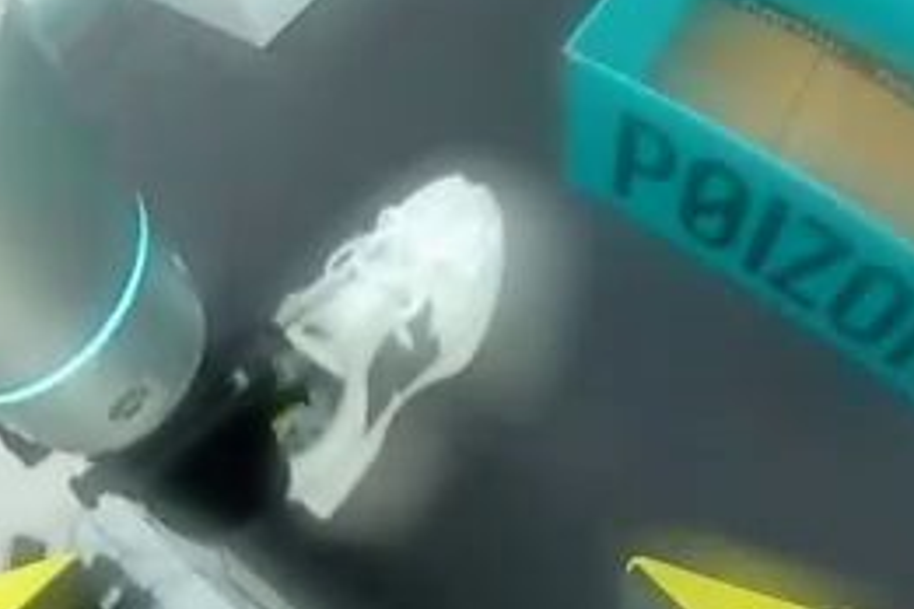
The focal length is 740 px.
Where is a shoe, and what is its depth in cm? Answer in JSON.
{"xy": [393, 320], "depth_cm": 50.6}
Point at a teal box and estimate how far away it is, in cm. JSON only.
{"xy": [751, 215], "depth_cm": 45.6}
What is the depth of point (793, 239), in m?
0.440
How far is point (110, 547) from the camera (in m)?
1.242
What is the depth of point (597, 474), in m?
0.503
